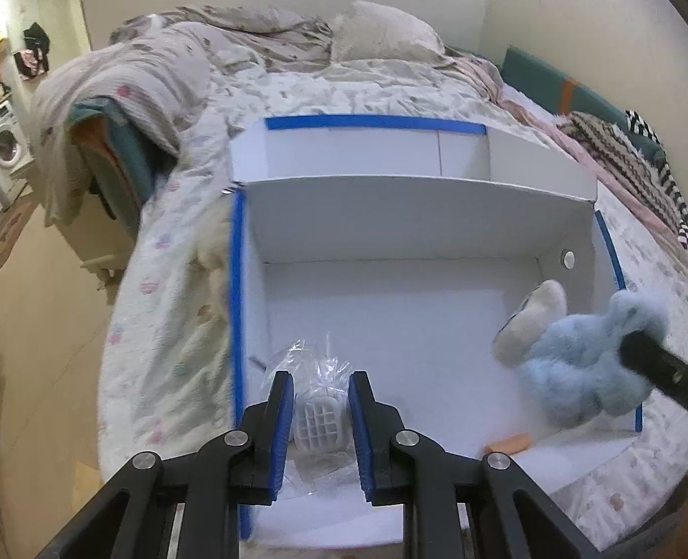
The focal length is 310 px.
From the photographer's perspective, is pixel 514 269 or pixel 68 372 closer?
pixel 514 269

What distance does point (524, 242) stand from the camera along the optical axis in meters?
0.297

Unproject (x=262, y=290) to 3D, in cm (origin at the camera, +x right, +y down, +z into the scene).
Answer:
(-7.4, 1.0, 27.2)

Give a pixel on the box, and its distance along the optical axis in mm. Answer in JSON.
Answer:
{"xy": [398, 225], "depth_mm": 257}

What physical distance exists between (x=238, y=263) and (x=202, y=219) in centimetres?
26.2

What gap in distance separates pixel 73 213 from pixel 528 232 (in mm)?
762

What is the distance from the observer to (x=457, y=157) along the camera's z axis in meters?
0.420

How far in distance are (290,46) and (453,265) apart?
122.3cm

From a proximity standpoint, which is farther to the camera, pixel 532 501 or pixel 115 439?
pixel 115 439

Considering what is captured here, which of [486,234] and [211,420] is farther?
[486,234]

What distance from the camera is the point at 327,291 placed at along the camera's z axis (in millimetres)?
298

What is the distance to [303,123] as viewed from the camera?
38.7 centimetres

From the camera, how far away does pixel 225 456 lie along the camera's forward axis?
0.066 meters

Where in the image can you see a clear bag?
(319, 374)

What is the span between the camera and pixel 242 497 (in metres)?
0.061

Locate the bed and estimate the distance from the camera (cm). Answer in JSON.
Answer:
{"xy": [165, 279], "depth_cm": 31.6}

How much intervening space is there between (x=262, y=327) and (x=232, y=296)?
0.262 feet

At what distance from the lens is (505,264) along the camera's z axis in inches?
12.89

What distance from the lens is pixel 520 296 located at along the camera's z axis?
313mm

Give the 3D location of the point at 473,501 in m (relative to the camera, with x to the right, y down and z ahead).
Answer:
(0.036, 0.058, 0.061)
